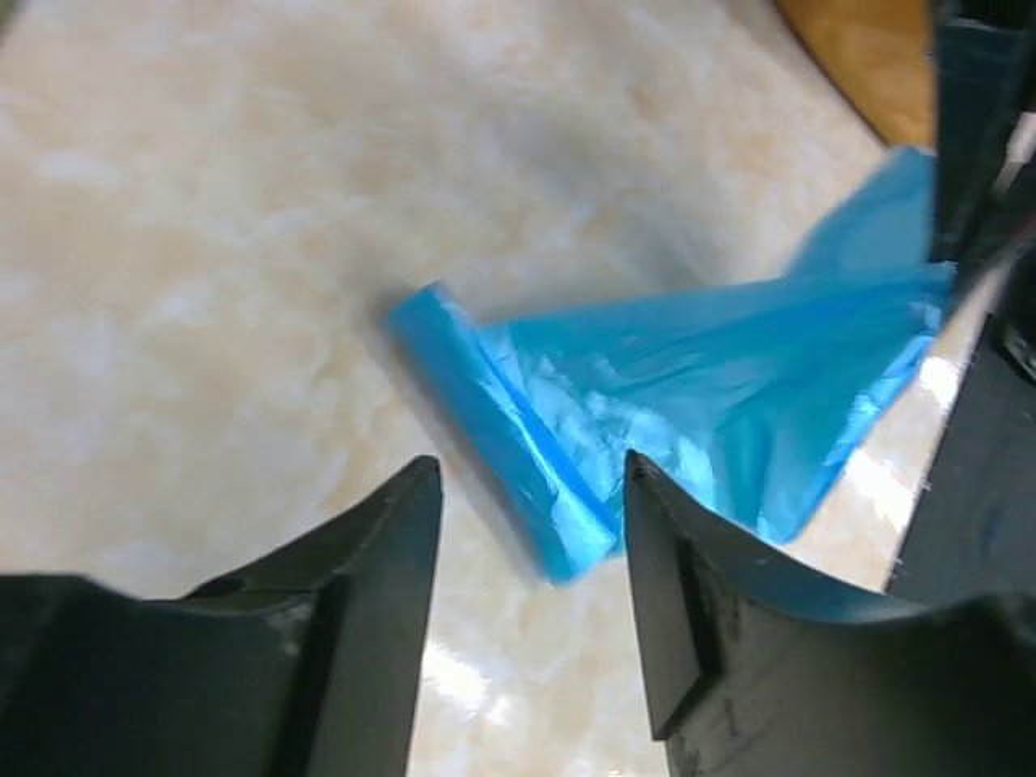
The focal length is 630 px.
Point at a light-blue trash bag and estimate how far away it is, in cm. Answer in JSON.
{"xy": [750, 387], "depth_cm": 24.4}
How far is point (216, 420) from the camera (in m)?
0.224
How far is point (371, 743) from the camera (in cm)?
9.0
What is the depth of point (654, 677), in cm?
11.4
